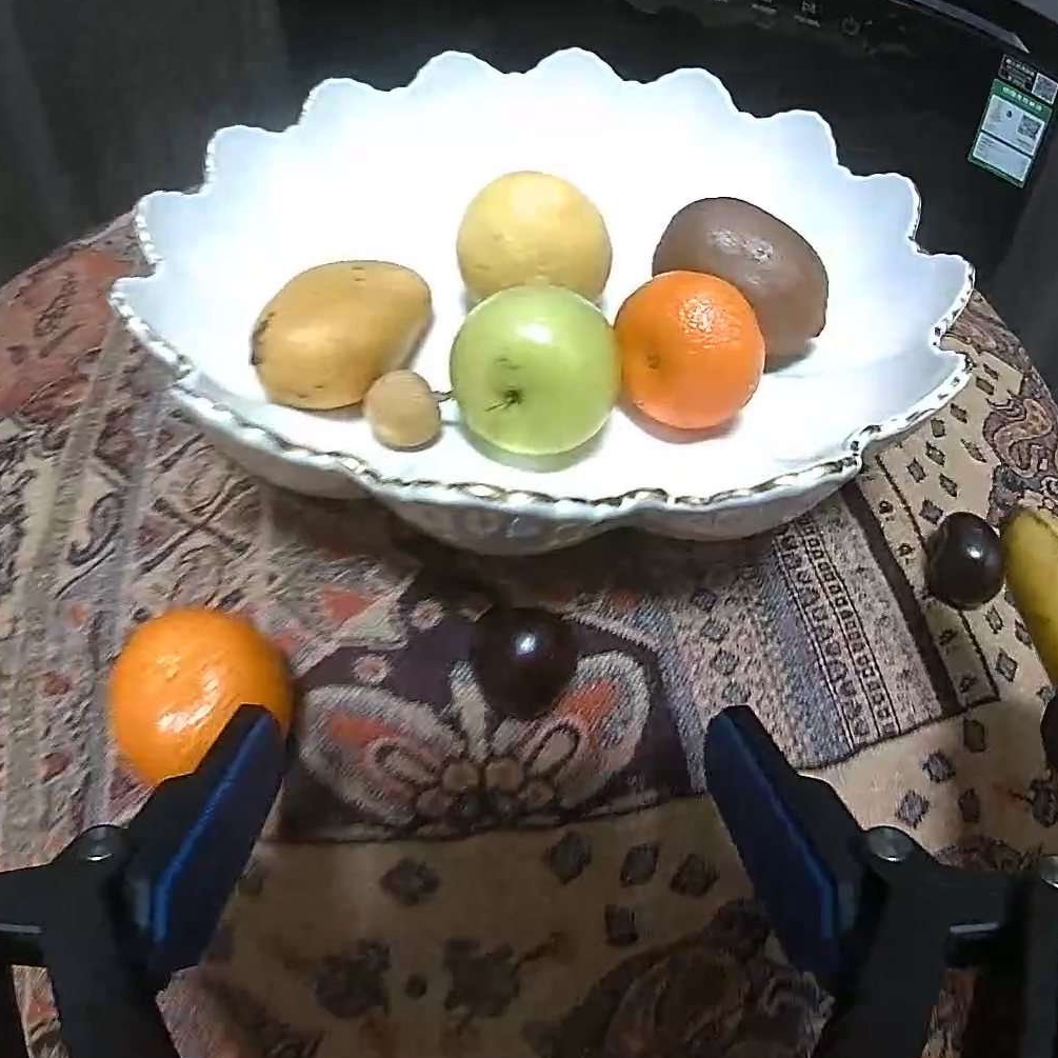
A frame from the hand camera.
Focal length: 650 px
<question>Toward which side of the frame must the green apple be moved to get to the small dark round fruit located at (x=965, y=551)? Pick left or right.
A. right B. left</question>
<answer>A. right</answer>
<question>The direction from the green apple to the patterned cloth located at (x=492, y=959) in the image: down or up?
A. up B. down</question>
<answer>B. down</answer>
<question>Quick one: the green apple narrower than 4 in?
A. Yes B. No</question>
<answer>A. Yes</answer>
<question>Which way does the orange located at (x=187, y=664) have to go in the picture to reach the patterned cloth located at (x=492, y=959)? Up or down?
A. up B. down</question>
<answer>B. down</answer>
<question>Which horizontal direction should the orange located at (x=187, y=664) be moved so that it is in the centre of the image, not off to one side?
A. left B. right</question>
<answer>B. right</answer>
<question>Which direction, right or left, gets the small dark round fruit located at (x=965, y=551) over to the patterned cloth located at (x=492, y=959)?
A. right B. left</question>
<answer>B. left</answer>
